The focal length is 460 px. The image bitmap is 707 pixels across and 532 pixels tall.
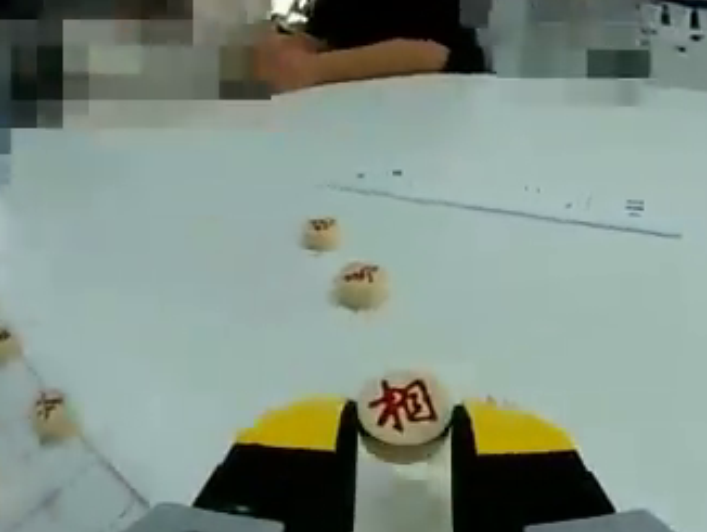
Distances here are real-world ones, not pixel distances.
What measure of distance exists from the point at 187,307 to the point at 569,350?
0.200 meters

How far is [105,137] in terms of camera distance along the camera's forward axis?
75.0 centimetres

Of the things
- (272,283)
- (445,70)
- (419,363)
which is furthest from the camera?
(445,70)

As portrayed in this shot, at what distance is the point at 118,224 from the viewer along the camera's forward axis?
0.371m

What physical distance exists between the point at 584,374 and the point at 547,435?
96mm

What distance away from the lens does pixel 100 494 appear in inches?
5.61

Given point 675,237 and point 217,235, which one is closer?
point 675,237

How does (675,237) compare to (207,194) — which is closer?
(675,237)

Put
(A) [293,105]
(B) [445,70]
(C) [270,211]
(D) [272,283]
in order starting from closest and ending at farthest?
(D) [272,283] → (C) [270,211] → (A) [293,105] → (B) [445,70]

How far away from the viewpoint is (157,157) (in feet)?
1.828

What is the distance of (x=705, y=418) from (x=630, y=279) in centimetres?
10.3

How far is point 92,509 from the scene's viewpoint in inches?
5.35

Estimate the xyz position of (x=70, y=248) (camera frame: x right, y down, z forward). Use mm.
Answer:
(-242, -4, 337)

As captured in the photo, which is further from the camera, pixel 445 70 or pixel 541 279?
pixel 445 70

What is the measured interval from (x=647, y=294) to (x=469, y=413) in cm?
16.0

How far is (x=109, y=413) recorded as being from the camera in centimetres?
18.0

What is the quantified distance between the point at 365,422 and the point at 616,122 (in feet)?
1.699

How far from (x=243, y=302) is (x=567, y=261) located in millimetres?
184

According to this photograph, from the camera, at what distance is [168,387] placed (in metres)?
0.195

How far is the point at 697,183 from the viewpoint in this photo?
29.6cm

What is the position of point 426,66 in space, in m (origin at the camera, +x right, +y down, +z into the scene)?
(0.155, -0.433, 0.919)

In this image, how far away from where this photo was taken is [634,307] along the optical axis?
19.6cm

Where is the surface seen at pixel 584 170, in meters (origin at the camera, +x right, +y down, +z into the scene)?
(0.198, -0.077, 0.351)
